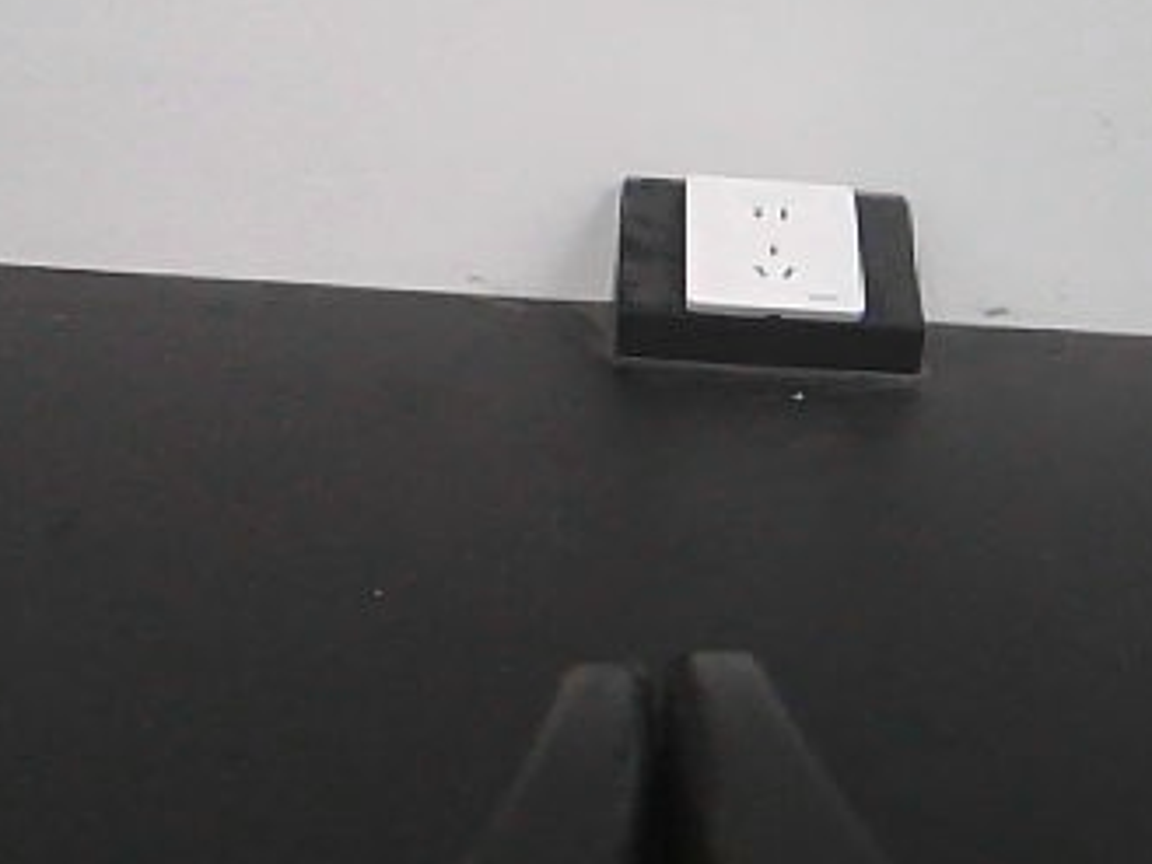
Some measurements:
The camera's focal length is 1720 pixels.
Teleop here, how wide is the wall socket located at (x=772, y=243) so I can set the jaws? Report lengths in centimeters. 8.4 cm
